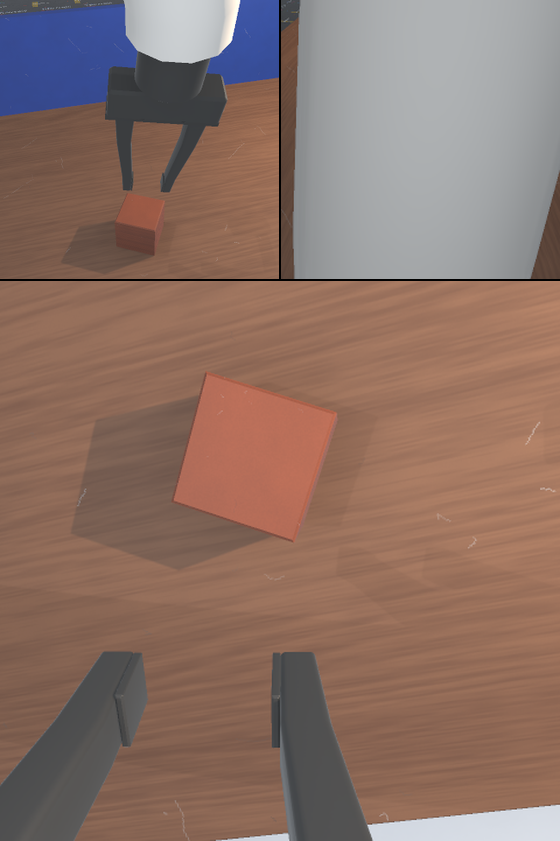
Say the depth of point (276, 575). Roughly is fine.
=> 28 cm
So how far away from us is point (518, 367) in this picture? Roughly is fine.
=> 25 cm
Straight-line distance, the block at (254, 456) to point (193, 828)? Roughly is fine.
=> 23 cm
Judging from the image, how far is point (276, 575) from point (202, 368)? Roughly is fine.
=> 11 cm
